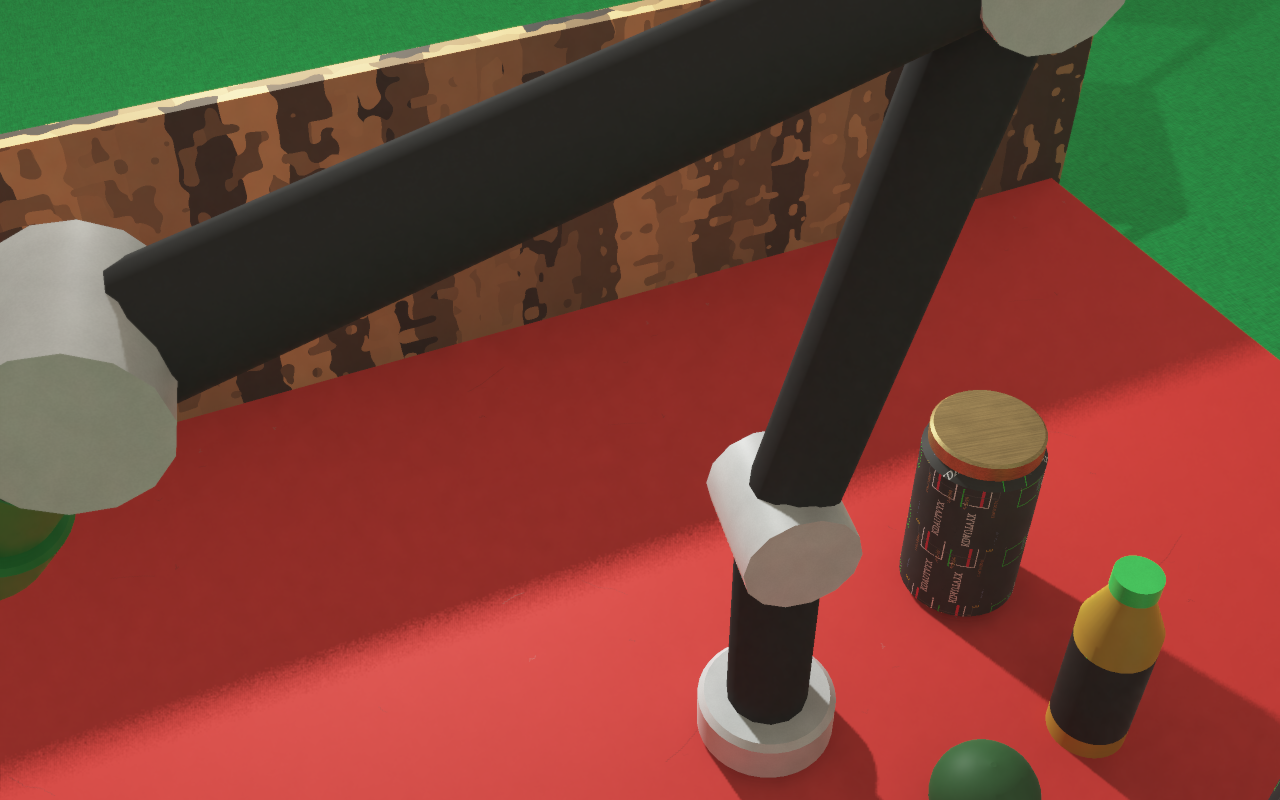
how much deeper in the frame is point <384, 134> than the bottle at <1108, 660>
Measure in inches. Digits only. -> 9.0
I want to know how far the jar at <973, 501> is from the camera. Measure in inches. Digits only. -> 34.7
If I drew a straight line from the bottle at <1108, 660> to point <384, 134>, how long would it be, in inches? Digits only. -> 25.3
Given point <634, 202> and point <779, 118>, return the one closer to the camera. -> point <779, 118>
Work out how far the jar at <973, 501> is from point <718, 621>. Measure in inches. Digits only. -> 8.0
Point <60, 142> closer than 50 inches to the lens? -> yes
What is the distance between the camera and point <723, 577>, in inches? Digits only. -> 39.1
